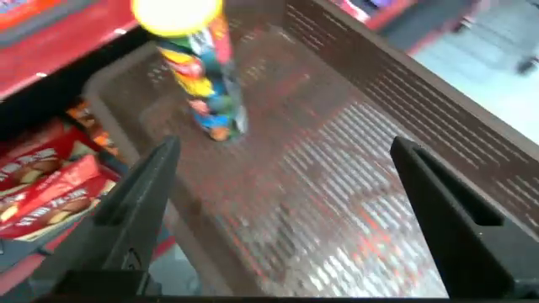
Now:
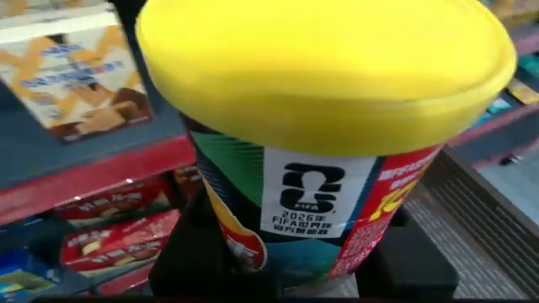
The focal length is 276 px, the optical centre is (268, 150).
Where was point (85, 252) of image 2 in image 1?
[4, 219]
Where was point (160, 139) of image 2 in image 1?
out of view
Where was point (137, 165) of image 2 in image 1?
out of view
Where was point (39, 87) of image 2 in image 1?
out of view
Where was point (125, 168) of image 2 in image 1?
out of view
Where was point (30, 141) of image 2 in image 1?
out of view
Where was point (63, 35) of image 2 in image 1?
out of view
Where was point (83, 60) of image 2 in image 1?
out of view
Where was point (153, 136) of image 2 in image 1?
out of view
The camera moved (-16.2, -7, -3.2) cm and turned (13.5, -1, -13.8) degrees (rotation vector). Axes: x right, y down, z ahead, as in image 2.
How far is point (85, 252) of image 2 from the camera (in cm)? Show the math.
Same point in image 1: (4, 219)
Lens distortion: small
Without the rotation = (4, 219) rotated by (-13.5, 1, 13.8) degrees = (-20, 221)
Disparity in x = -20 - 85 = -105 px
Pixels from centre = -20 - 268 = -288 px
Depth = (focal length × move right - pixels from centre × move ahead) / disparity = (276 × (-16.2) - (-288) × (-3.2)) / (-105) = (-4471.2 - 921.6) / (-105) = -5392.8 / (-105) = 51.4 cm
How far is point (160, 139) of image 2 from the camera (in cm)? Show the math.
Same point in image 1: out of view, so can't triangulate
Estimated depth ≈ 33.4 cm
